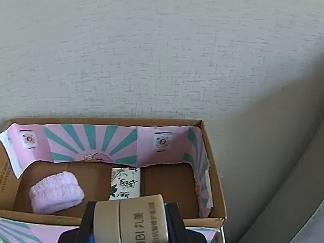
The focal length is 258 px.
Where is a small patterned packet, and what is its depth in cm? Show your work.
Position in the image: (125, 183)
Opposite edges: (110, 183), (140, 183)
Span in the image = 140 - 110 = 30 px
Real span ~ 4.7 cm
Depth = focal length * real span / span in the image = 258 * 4.7 / 30 = 40.4 cm
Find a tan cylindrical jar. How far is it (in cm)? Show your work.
Position in the image: (133, 236)
Opposite edges: (94, 238), (168, 232)
Span in the image = sqrt((168 - 94)**2 + (238 - 232)**2) = 74 px
Real span ~ 2.9 cm
Depth = focal length * real span / span in the image = 258 * 2.9 / 74 = 10.1 cm
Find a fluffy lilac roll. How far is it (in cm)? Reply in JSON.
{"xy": [56, 193], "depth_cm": 37.1}
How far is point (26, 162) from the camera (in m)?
0.431
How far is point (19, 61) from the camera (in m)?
0.330
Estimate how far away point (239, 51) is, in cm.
31.4
